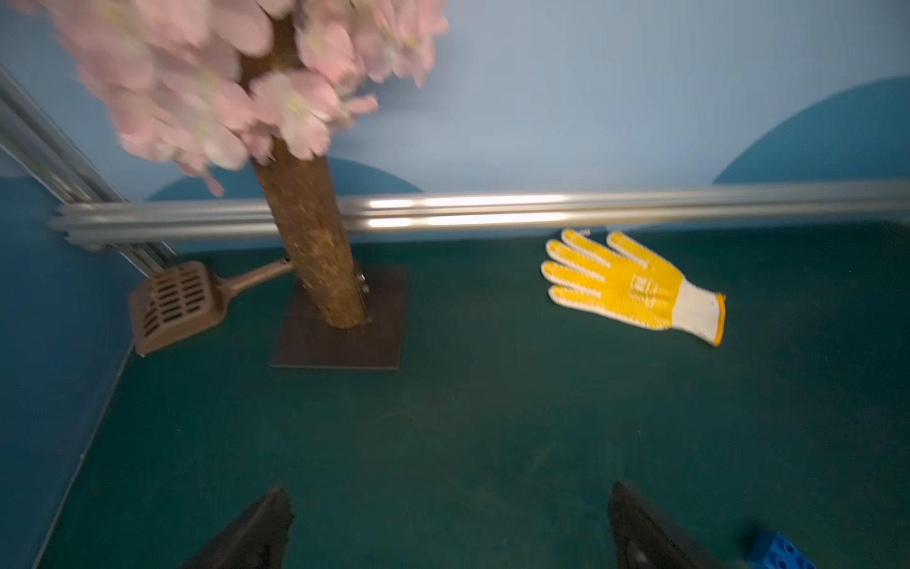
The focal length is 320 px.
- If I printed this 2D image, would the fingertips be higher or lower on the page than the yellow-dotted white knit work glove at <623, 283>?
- In the 2D image, the fingertips appear lower than the yellow-dotted white knit work glove at <623, 283>.
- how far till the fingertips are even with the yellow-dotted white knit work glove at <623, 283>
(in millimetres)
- Roughly 301 mm.
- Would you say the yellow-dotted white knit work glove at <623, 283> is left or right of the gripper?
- I'm going with right.
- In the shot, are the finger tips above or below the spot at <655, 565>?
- In the shot, the finger tips are above the spot at <655, 565>.
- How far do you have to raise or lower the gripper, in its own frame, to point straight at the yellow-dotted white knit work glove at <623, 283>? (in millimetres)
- You'd move 82 mm down.
